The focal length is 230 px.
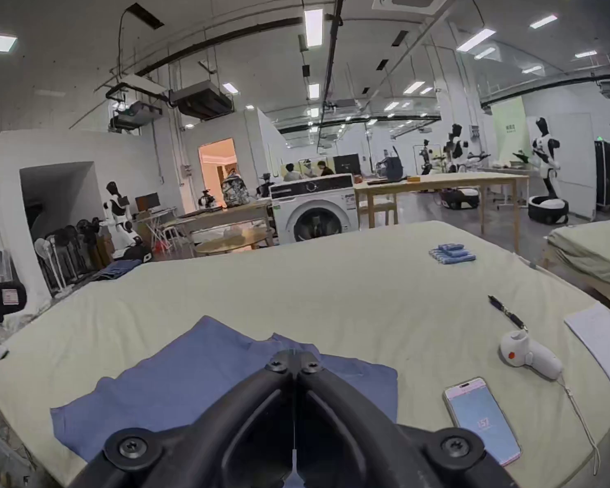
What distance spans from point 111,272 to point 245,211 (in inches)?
41.91

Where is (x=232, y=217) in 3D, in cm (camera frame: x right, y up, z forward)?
(-57.3, 21.2, 178.7)

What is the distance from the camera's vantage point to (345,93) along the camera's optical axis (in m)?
8.113

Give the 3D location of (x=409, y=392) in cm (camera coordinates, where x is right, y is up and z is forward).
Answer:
(16.5, -22.7, 29.2)

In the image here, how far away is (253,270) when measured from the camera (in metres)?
0.897

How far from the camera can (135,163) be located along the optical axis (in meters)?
4.960

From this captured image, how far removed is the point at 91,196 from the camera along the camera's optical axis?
3.795 metres

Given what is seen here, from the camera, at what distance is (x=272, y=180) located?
10.475 feet

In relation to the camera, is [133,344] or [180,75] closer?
[133,344]

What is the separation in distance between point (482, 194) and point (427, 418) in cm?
281.5

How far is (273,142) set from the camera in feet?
25.024

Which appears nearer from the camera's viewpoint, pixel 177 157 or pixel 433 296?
pixel 433 296

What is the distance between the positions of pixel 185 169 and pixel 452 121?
791.2 centimetres

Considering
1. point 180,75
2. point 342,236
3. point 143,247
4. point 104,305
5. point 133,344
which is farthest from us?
point 180,75

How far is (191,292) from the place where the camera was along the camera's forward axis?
0.772 m

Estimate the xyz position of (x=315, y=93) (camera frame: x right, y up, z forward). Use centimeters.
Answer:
(40.1, 499.0, 672.0)

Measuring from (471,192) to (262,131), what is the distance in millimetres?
5664

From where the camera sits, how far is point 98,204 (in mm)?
3851

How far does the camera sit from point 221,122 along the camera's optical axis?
605.8 centimetres

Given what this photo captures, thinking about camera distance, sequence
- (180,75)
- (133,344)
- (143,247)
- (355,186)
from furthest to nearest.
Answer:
(180,75)
(143,247)
(355,186)
(133,344)

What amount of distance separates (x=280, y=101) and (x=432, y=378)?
1007.9 centimetres

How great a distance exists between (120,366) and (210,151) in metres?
7.379

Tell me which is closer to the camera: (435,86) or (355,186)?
(355,186)
